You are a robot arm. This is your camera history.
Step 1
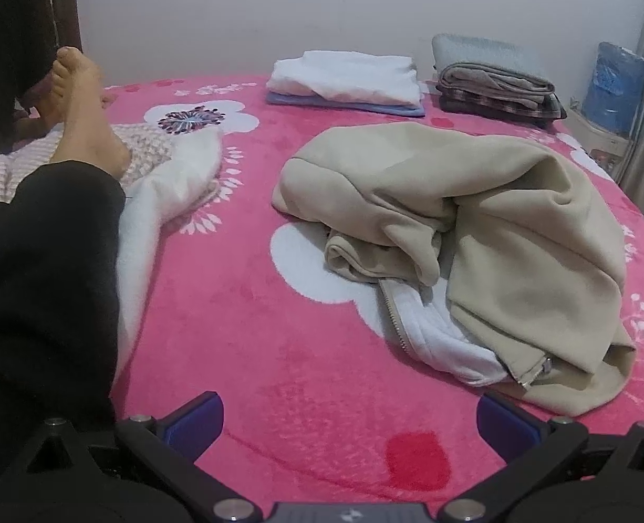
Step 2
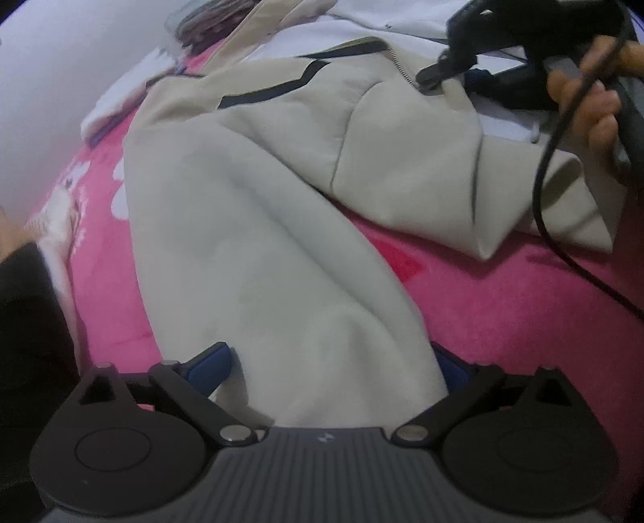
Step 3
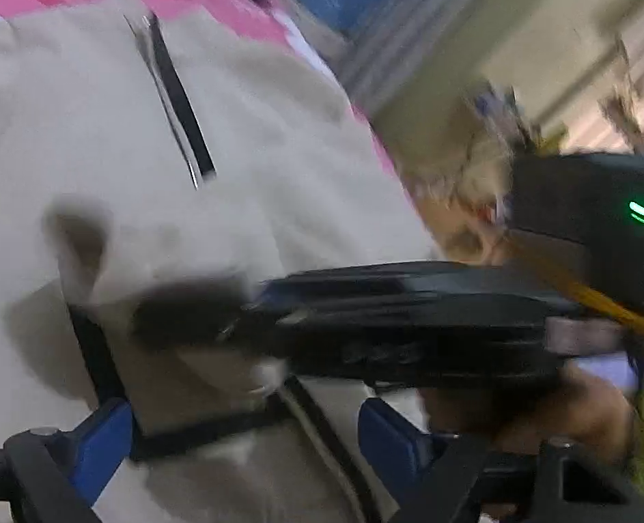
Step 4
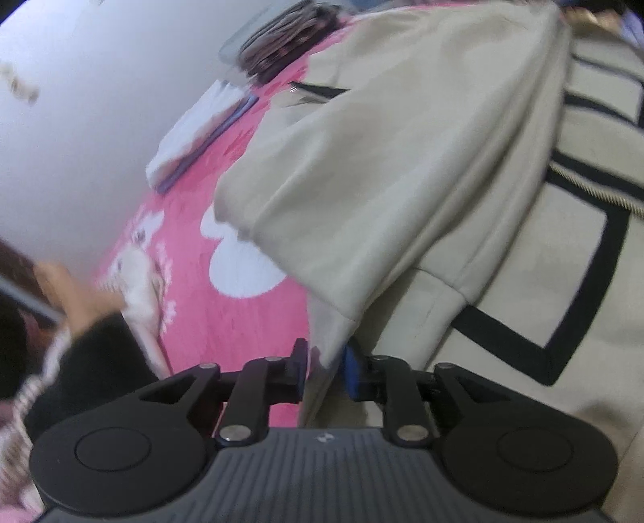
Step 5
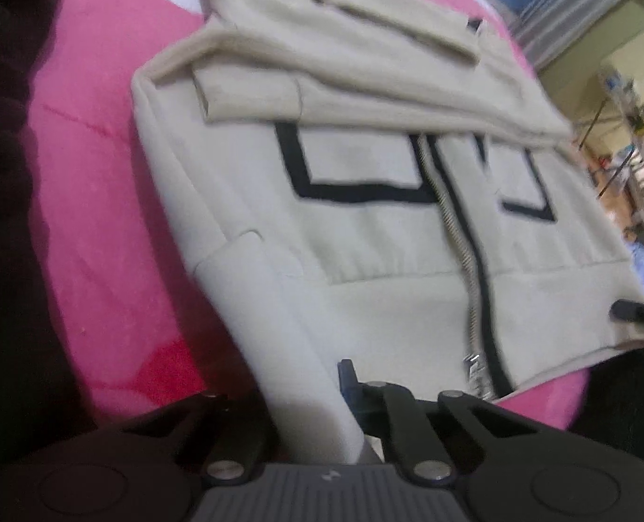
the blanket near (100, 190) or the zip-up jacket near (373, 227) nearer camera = blanket
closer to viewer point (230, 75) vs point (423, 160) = point (230, 75)
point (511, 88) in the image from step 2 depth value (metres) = 0.163
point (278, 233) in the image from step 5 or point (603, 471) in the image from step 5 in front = point (603, 471) in the image from step 5
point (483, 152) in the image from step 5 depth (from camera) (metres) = 0.283
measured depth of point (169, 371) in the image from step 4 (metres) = 0.262
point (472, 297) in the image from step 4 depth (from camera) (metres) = 0.136
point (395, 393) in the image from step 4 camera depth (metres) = 0.080
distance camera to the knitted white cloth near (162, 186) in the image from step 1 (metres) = 0.408
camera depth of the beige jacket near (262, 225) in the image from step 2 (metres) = 0.176
